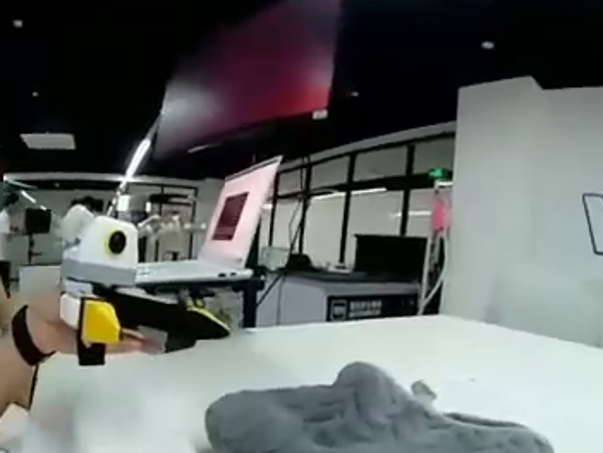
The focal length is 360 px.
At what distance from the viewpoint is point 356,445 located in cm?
19.2

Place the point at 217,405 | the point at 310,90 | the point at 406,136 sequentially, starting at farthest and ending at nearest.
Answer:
the point at 406,136 > the point at 310,90 > the point at 217,405

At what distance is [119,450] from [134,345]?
0.107 metres

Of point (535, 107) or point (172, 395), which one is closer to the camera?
point (172, 395)

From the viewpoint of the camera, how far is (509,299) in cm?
108.9

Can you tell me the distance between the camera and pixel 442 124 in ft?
12.652

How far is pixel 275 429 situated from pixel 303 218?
17.947ft

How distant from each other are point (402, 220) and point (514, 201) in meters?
1.790

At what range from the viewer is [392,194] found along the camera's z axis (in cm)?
436.9

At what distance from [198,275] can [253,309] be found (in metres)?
0.241

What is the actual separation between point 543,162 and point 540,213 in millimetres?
445

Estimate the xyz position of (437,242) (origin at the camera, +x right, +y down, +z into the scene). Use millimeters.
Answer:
(1071, 110, 2757)

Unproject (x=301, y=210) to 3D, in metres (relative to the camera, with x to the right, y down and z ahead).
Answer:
(-0.004, -0.257, 5.725)

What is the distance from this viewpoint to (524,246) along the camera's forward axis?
2307 mm

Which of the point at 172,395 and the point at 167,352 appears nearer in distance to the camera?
the point at 172,395

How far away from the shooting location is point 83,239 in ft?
1.082

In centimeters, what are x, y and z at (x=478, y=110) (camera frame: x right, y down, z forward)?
(143.2, -108.0, 278.1)

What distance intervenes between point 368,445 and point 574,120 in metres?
3.077

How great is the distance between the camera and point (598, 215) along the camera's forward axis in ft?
6.685

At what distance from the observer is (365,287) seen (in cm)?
252.2

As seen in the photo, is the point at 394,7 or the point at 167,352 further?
the point at 394,7

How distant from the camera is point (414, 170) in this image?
162.81 inches

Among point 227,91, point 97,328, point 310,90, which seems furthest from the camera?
point 227,91
